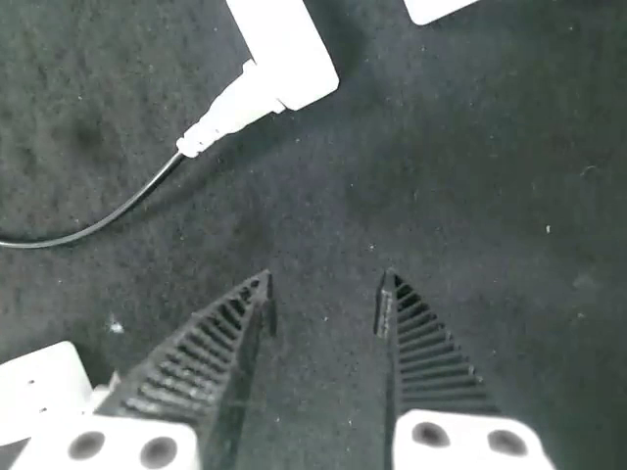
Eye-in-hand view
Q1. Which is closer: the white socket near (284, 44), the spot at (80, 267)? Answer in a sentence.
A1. Out of the white socket near (284, 44) and the spot at (80, 267), closest to the camera is the white socket near (284, 44).

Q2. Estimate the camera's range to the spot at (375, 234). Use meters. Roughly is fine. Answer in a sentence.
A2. The spot at (375, 234) lies at roughly 0.16 metres from the camera.

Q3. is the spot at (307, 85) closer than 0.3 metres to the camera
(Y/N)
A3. Y

